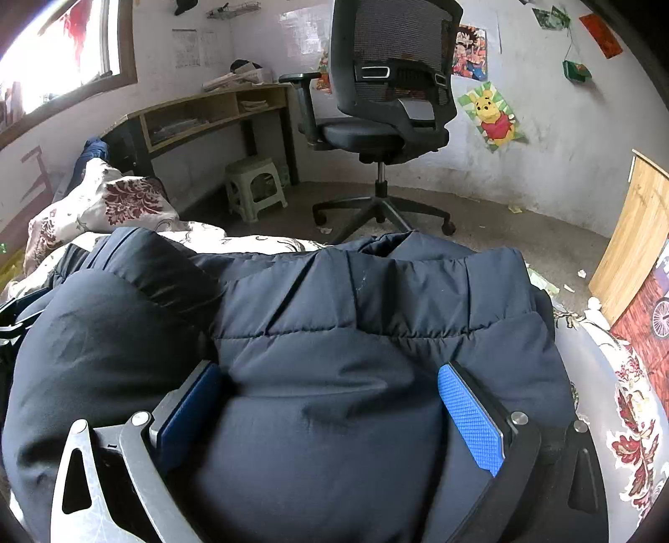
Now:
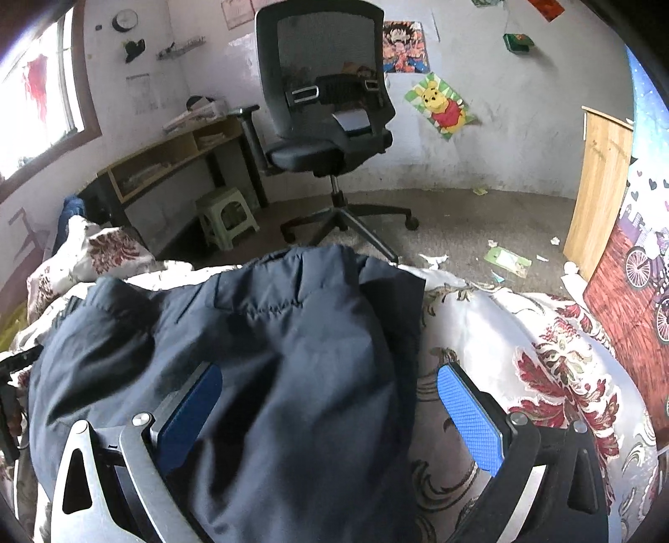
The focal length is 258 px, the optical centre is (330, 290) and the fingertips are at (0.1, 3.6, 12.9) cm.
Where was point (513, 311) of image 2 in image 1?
[598, 344]
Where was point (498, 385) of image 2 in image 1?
[605, 419]
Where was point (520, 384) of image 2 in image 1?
[619, 419]
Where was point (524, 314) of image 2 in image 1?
[605, 348]
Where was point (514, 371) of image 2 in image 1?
[615, 407]
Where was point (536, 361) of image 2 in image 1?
[624, 398]
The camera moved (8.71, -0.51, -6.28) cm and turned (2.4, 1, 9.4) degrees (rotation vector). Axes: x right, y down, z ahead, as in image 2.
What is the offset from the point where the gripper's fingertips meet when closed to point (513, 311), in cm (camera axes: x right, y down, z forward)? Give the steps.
Match in image 1: (598, 344)
Lens distortion: too large to triangulate
Depth ~ 20.4 cm
Right of the camera ~ 17.8 cm
Down from the camera ~ 2.0 cm
From the fingertips = (right, down, depth) - fingertips = (17.8, 2.0, 20.4) - (0.1, 3.6, 12.9) = (17.7, -1.6, 7.5) cm
Between the fingers? no
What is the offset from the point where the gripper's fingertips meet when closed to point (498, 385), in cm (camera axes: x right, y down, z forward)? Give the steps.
Match in image 1: (605, 419)
Lens distortion: too large to triangulate
Depth ~ 14.3 cm
Right of the camera ~ 11.8 cm
Down from the camera ~ 6.6 cm
From the fingertips = (right, down, depth) - fingertips = (11.8, 6.6, 14.3) - (0.1, 3.6, 12.9) = (11.7, 3.0, 1.4) cm
Between the fingers? no
